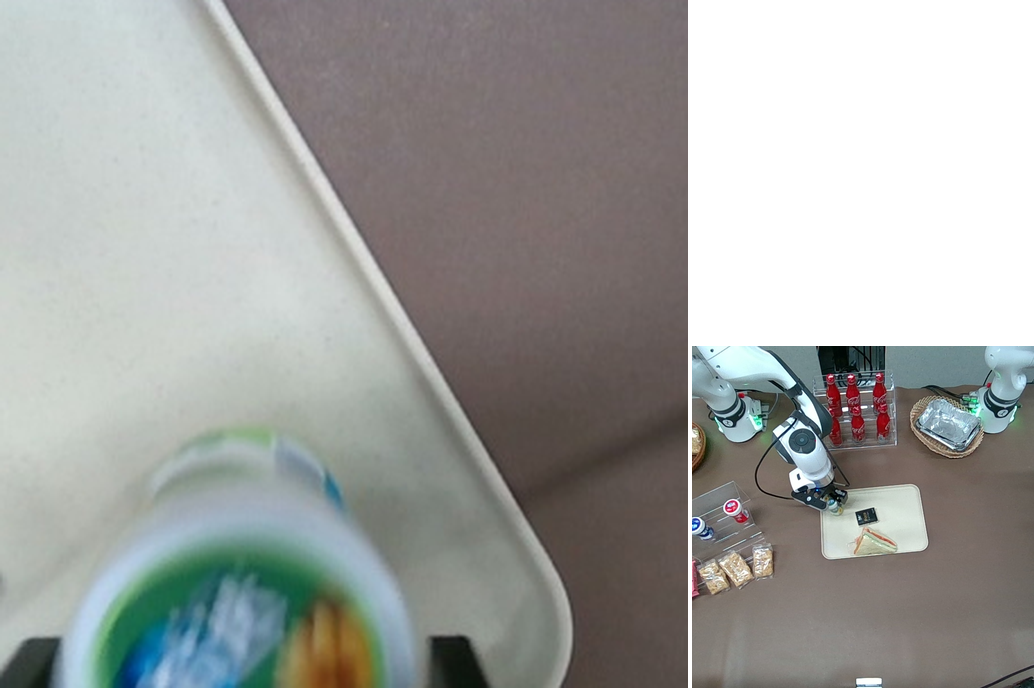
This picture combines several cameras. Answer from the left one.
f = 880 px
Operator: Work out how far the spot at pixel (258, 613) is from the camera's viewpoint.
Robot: 5.1 in
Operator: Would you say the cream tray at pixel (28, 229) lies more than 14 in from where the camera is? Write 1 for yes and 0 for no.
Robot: 0
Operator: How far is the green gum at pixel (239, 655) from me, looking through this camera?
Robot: 5.1 in
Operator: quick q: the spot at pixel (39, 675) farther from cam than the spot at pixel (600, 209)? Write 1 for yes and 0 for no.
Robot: 0
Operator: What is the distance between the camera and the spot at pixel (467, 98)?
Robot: 8.2 in
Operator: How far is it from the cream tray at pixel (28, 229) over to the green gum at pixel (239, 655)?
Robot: 5.1 in
